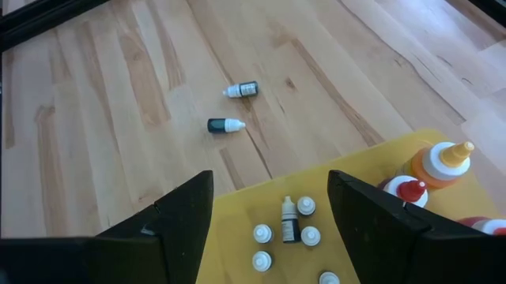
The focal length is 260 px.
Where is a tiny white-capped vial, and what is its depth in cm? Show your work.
Pixel: (262, 231)
Opposite edges: (253, 233), (273, 233)
Apparent span = 273 - 253 = 20 px
Real span: about 2.0 cm
Distance from the camera = focal length * real span / apparent span = 260 * 2.0 / 20 = 26.0 cm
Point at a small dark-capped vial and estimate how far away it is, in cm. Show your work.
Pixel: (241, 90)
Opposite edges: (223, 93), (258, 87)
Apparent span = sqrt((258 - 223)^2 + (93 - 87)^2) = 36 px
Real span: about 5.0 cm
Distance from the camera = focal length * real span / apparent span = 260 * 5.0 / 36 = 36.1 cm
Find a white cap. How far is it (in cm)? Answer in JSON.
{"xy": [262, 260], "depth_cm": 23.6}
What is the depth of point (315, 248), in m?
0.272
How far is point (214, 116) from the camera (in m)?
0.360
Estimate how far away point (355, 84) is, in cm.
33.9
